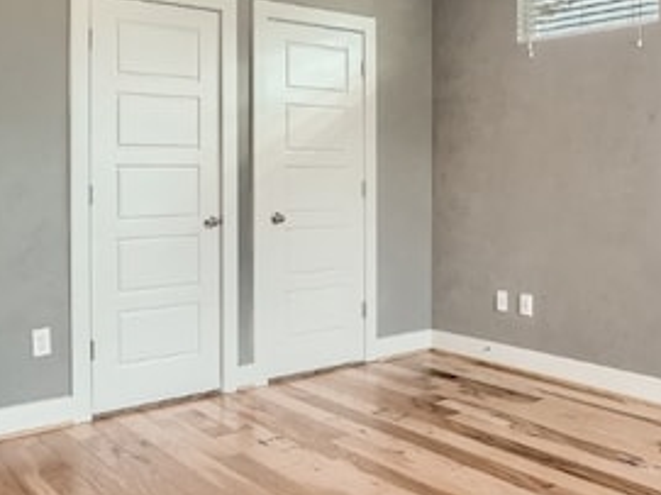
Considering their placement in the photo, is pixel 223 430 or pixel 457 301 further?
pixel 457 301

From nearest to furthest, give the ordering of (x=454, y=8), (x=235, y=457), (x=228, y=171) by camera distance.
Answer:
1. (x=235, y=457)
2. (x=228, y=171)
3. (x=454, y=8)

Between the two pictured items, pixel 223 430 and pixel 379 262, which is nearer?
pixel 223 430

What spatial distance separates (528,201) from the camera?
14.7 feet

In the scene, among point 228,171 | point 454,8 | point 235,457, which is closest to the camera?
point 235,457

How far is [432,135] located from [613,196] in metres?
1.37

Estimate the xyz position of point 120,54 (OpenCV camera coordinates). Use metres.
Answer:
(-1.04, -0.96, 3.67)

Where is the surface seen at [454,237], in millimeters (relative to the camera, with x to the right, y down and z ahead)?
(814, -78, 4962)

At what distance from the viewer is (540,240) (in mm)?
4432

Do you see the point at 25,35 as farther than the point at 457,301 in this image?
No

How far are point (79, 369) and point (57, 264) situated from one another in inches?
20.2

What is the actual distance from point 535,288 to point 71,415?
2.61m

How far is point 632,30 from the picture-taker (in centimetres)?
389

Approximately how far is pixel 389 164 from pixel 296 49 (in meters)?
0.99

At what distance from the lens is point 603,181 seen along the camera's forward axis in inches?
161

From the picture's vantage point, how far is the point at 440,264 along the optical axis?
5084 millimetres

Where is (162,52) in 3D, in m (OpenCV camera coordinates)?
(-0.86, -1.01, 3.80)

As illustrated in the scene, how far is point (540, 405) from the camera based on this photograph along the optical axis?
12.9ft

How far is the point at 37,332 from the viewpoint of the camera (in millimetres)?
3544

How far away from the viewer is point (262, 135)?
423 cm

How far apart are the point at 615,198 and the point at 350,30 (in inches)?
72.9

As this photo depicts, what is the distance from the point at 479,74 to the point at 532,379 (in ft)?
6.14

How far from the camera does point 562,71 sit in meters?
4.23
